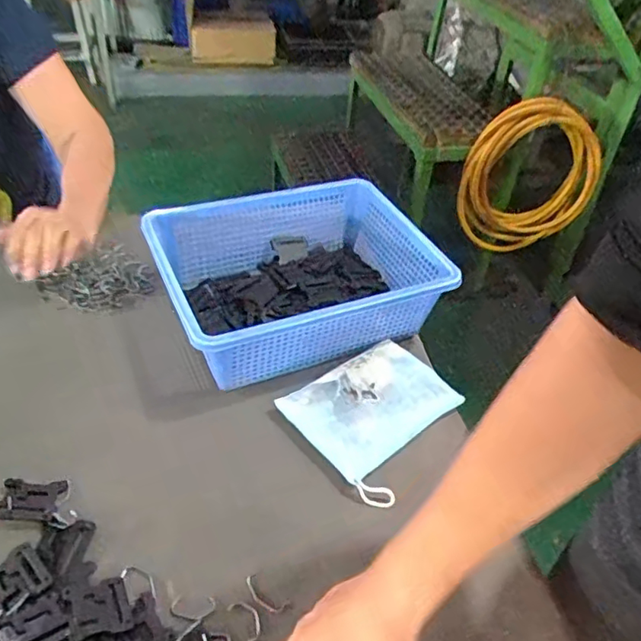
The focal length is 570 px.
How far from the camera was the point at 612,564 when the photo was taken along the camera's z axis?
0.444 meters

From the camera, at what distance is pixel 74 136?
0.941m

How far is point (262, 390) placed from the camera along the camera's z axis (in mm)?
618

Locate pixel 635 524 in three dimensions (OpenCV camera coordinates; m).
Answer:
(0.229, 0.148, 0.404)

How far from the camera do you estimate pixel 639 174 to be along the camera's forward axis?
5.487 ft

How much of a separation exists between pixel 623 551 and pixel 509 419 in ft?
0.675

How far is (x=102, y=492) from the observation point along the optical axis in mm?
512

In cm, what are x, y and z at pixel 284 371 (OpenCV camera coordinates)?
(-4.0, 5.7, 62.5)

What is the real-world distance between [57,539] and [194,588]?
4.81 inches

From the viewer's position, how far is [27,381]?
0.686 m

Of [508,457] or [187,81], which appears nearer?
[508,457]

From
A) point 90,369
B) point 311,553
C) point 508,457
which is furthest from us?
point 90,369

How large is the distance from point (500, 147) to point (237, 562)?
1288 mm

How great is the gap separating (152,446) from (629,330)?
0.436 meters

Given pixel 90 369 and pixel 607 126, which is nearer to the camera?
pixel 90 369

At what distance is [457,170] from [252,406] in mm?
1183

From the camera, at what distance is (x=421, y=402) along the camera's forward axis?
581 millimetres

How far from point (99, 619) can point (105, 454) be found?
0.161m

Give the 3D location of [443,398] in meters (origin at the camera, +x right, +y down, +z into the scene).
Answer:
(0.128, 0.082, 0.589)

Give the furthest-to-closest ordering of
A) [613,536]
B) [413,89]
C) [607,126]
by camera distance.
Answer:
[413,89]
[607,126]
[613,536]

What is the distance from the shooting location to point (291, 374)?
2.064 ft

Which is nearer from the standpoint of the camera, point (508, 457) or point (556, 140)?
point (508, 457)

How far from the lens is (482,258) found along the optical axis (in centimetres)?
177.5
